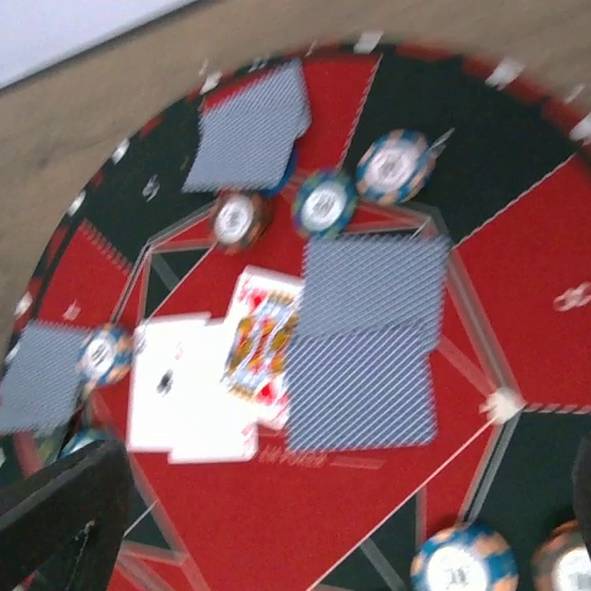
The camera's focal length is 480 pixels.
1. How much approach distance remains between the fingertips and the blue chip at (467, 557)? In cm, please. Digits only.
8.0
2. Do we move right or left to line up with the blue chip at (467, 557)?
right
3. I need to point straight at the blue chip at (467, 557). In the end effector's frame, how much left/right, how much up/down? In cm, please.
right by 5.5, down by 13.4
